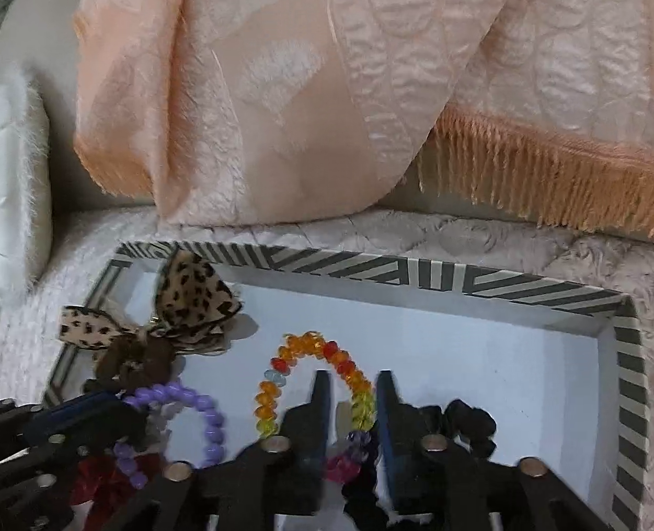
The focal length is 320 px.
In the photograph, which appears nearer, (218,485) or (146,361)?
(218,485)

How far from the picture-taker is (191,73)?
18.6 cm

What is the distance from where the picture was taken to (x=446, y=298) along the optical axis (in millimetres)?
146

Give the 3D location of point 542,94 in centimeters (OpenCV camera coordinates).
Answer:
(9.2, -7.9, 10.4)

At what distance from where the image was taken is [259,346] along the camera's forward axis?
170 mm

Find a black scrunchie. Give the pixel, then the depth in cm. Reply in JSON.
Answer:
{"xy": [465, 421], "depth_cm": 11.0}

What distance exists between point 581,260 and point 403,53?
15.6cm

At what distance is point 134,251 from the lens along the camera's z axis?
225 mm

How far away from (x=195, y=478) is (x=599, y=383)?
0.169m

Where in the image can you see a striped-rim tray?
(627, 390)

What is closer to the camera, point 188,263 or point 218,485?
point 218,485

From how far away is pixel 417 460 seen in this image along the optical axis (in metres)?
0.069

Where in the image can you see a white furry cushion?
(5, 181)

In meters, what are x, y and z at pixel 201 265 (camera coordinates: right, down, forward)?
(-0.063, -0.001, 0.154)

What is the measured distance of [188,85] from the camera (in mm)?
194

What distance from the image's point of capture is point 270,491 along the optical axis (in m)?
0.061

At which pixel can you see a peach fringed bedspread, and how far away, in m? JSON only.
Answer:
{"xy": [293, 60], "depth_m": 0.143}

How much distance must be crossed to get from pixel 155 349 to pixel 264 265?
83mm

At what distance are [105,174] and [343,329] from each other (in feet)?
0.875

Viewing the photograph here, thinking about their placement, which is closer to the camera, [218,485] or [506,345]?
[218,485]

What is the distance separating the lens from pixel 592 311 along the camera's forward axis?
0.111 metres
